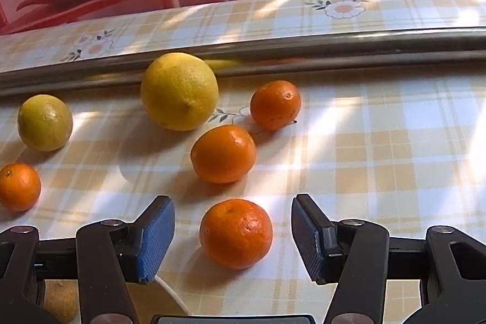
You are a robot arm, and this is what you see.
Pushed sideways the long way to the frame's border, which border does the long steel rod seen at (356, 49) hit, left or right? Left
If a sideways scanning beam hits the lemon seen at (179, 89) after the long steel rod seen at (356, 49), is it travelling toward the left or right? Left
